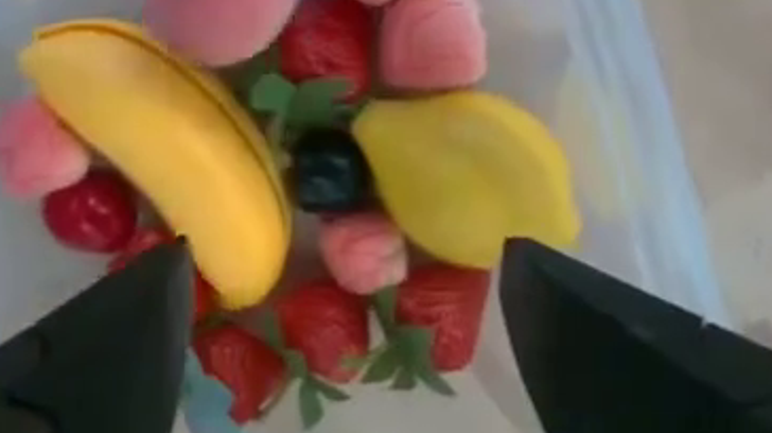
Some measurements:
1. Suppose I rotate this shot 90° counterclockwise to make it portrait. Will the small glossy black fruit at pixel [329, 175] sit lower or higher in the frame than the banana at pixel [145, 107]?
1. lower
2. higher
2
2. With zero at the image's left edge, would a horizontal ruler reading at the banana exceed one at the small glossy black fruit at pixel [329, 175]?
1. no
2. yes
1
